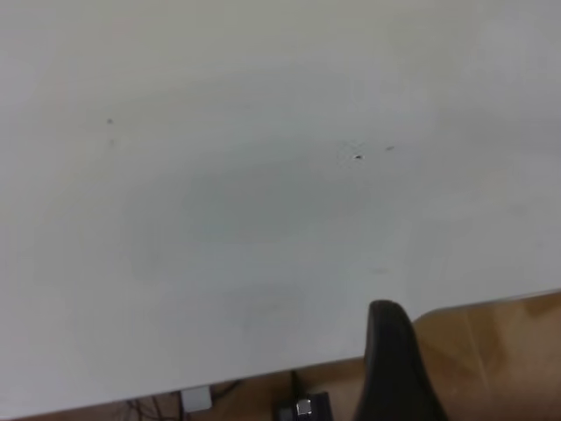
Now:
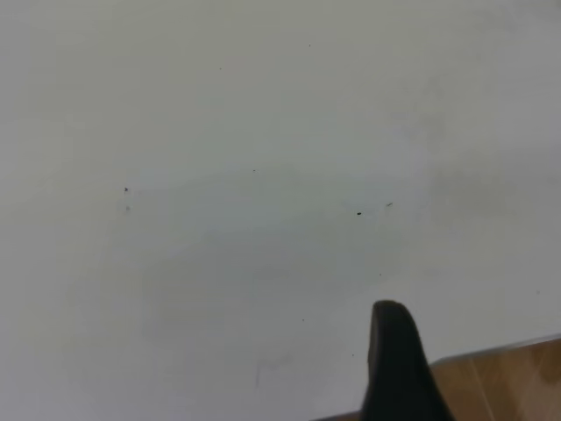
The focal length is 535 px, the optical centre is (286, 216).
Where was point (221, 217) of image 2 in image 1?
[212, 156]
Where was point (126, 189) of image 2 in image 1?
[109, 122]
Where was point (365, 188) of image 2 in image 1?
[366, 129]
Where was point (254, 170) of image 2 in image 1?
[248, 105]
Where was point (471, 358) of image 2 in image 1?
[463, 310]
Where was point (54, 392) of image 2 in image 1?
[39, 331]
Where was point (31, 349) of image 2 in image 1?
[14, 287]
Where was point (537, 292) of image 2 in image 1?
[536, 246]
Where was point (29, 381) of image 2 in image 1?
[13, 320]
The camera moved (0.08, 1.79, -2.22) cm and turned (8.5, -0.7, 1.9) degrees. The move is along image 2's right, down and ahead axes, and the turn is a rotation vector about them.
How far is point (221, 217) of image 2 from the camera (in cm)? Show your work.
Match in image 1: (212, 156)
Lens distortion: small
Corrected for the turn = (212, 156) rotated by (-8.5, 0.7, -1.9) degrees = (218, 238)
Disparity in y = 238 - 217 = 21 px
Pixels from centre = 238 - 216 = 22 px
Depth = (focal length · move down - pixels from centre · move ahead) / disparity = (535 · 1.79 - 22 · (-2.22)) / 21 = (957.65 - (-48.84)) / 21 = 1006.49 / 21 = 47.9 cm
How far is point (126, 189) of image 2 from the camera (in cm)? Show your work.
Match in image 1: (109, 122)
Lens distortion: small
Corrected for the turn = (109, 122) rotated by (-8.5, 0.7, -1.9) degrees = (117, 208)
Disparity in y = 208 - 189 = 19 px
Pixels from centre = 208 - 216 = -8 px
Depth = (focal length · move down - pixels from centre · move ahead) / disparity = (535 · 1.79 - (-8) · (-2.22)) / 19 = (957.65 - 17.76) / 19 = 939.89 / 19 = 49.5 cm
